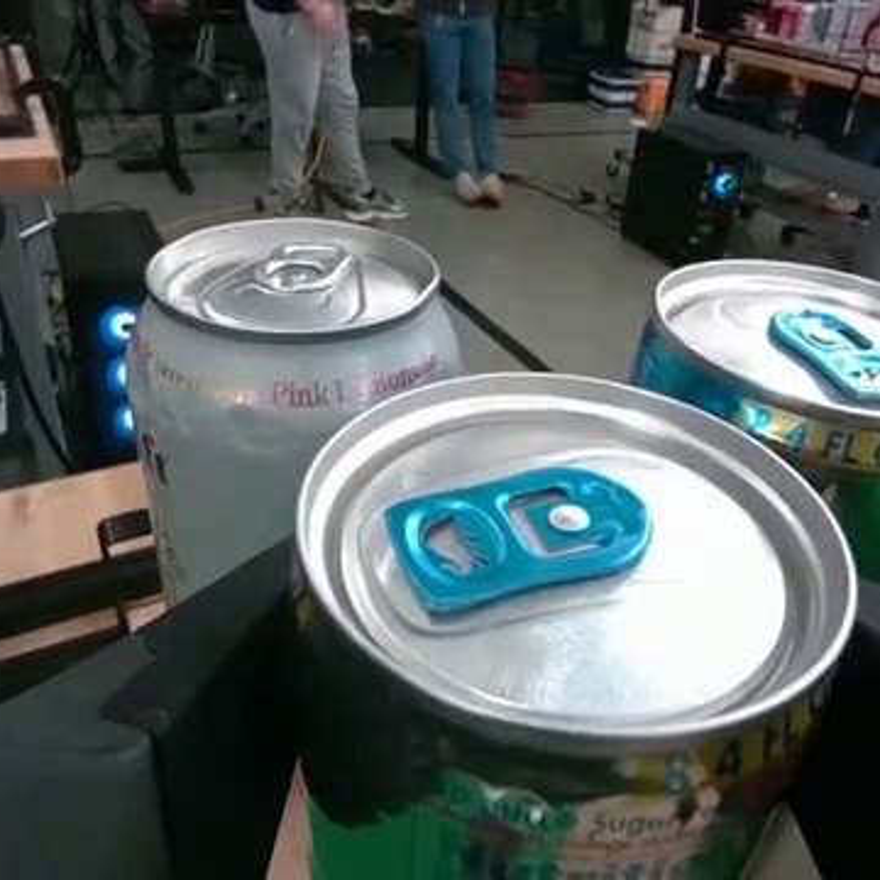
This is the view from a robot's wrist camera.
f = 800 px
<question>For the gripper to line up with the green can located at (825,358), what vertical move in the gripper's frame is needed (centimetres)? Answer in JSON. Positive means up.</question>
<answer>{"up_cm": 2.6}</answer>
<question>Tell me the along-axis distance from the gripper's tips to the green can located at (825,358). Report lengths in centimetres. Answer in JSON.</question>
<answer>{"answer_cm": 1.2}</answer>
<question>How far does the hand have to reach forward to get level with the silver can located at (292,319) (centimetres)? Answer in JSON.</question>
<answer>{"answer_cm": 3.7}</answer>
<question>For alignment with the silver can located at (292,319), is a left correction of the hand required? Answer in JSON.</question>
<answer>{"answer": true}</answer>
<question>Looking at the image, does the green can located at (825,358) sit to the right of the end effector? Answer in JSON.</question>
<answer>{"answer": true}</answer>
